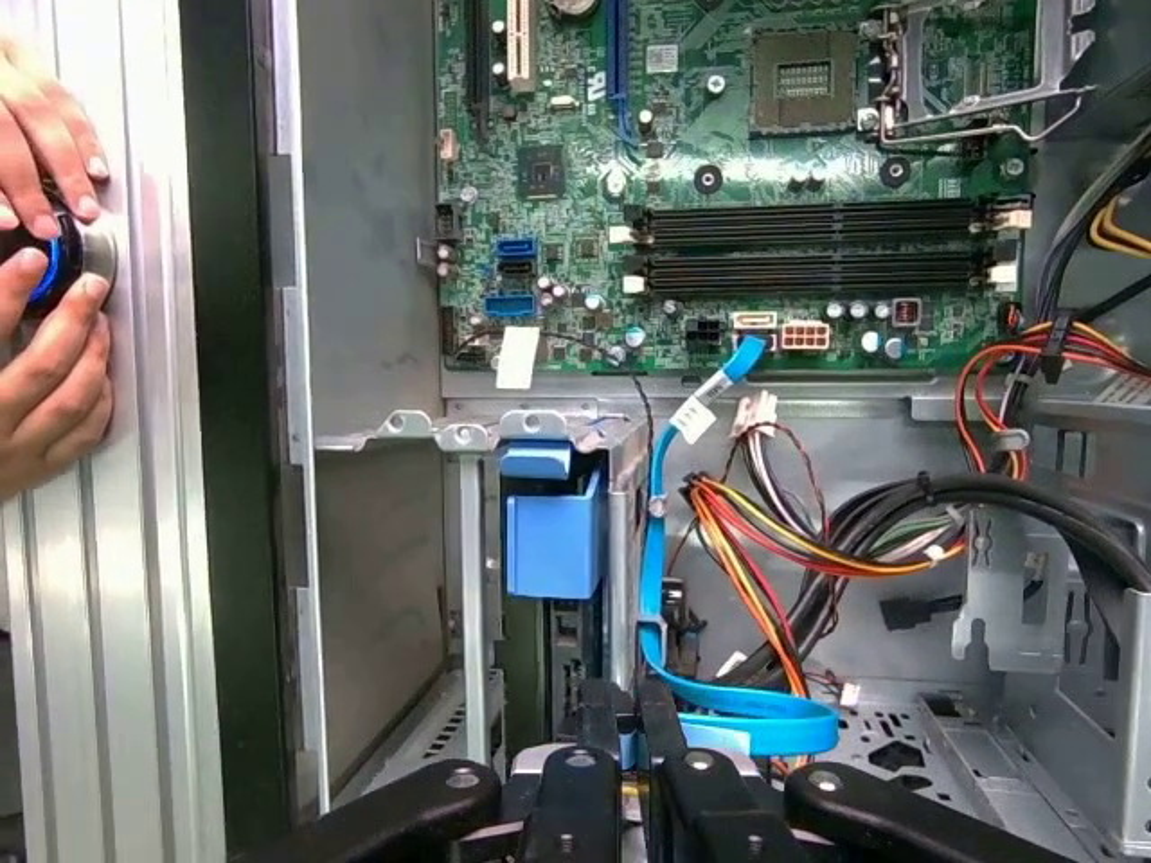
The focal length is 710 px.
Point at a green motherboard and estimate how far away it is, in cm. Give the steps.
Pixel: (669, 187)
Edge pixels: (439, 187), (1029, 187)
Size in the image = 1029 - 439 = 590 px
Real size: about 24.7 cm
Depth = focal length * real size / size in the image = 710 * 24.7 / 590 = 29.7 cm
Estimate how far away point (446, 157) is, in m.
0.317
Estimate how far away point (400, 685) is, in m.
0.285
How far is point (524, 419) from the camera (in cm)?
17.9
